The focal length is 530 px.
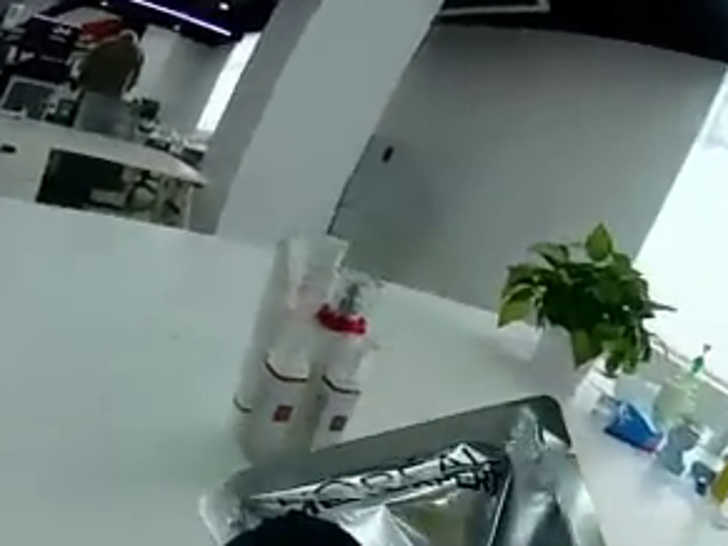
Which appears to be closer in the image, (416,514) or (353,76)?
(416,514)

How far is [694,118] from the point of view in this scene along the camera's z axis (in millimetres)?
2329

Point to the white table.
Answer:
[3, 524]

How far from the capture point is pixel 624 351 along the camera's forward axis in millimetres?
1111

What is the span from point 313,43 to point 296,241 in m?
2.592

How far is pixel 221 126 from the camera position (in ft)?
9.943

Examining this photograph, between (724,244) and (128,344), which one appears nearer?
(128,344)

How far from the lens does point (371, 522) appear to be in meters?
0.105

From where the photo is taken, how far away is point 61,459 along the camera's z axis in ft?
1.029

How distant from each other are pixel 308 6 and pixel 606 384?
2465 millimetres

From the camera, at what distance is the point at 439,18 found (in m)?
3.876

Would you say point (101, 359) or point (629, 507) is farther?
point (629, 507)

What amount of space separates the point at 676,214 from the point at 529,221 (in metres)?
0.848

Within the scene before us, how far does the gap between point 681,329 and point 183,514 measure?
8.162 ft

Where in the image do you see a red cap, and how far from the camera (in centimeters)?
[341,321], 43.0 centimeters

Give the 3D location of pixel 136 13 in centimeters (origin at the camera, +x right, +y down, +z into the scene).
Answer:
(-268.0, -311.4, 519.5)

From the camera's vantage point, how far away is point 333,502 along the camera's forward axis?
0.359ft

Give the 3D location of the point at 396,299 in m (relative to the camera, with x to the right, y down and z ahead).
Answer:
(0.081, 0.066, 1.326)

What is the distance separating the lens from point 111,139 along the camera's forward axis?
10.015 ft
